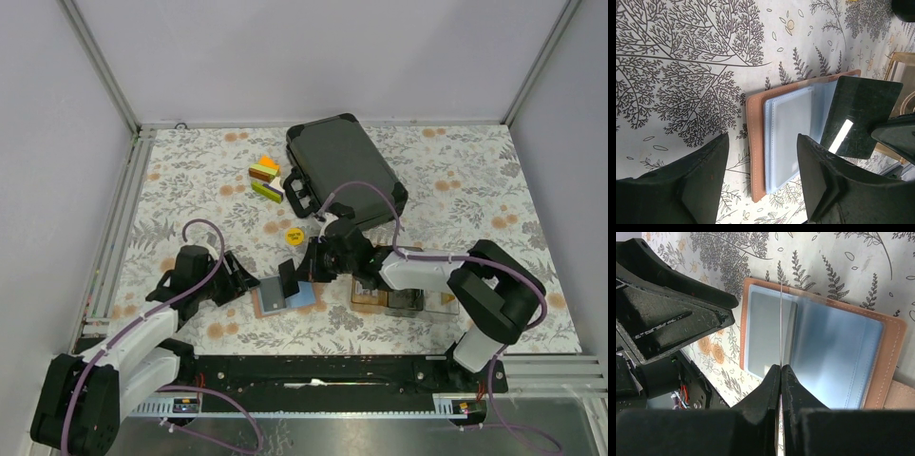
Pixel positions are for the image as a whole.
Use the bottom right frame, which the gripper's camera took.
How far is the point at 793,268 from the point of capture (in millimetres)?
193

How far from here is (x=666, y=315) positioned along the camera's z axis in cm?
19.6

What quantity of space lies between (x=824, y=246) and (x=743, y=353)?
0.457ft

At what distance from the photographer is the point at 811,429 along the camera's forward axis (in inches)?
1.24

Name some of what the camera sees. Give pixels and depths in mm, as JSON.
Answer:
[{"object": "card", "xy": [781, 326], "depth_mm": 200}]

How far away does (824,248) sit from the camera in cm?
16.8

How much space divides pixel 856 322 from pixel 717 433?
132 mm

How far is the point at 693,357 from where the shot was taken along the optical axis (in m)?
0.383

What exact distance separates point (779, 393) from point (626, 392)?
1.020 feet

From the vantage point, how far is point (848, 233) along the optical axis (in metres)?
0.151

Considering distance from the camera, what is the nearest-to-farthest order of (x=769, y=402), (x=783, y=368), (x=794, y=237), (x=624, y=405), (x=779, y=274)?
(x=769, y=402) < (x=783, y=368) < (x=794, y=237) < (x=779, y=274) < (x=624, y=405)

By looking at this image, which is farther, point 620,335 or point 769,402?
point 620,335

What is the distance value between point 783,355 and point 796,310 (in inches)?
1.72

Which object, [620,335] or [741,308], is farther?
[741,308]

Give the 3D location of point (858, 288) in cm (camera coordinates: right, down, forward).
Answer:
(6.4, -3.9, 15.4)

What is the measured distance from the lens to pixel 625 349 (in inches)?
7.83

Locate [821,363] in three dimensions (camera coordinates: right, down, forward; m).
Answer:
(0.043, 0.014, 0.173)

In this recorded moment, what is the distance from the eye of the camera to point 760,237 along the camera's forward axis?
215 millimetres
